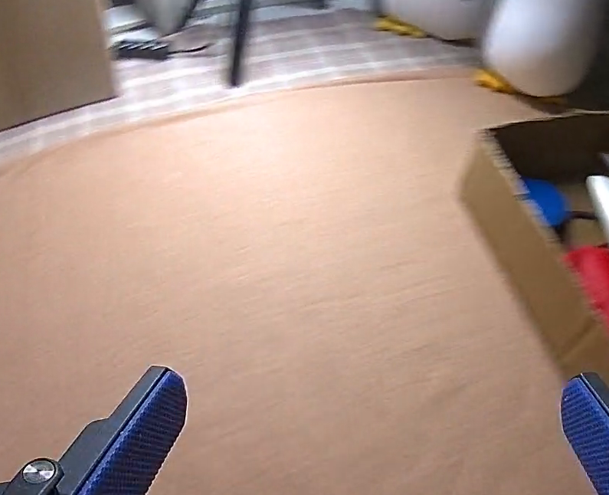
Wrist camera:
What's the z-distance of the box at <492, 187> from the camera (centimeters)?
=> About 29.5 centimeters.
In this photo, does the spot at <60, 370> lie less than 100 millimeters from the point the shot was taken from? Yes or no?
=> No.
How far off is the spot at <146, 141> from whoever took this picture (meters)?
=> About 0.379 meters.
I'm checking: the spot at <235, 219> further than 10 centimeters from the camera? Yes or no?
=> Yes.
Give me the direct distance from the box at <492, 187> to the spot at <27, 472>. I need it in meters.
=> About 0.299 meters.
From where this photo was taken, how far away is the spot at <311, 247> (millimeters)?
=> About 322 millimeters.
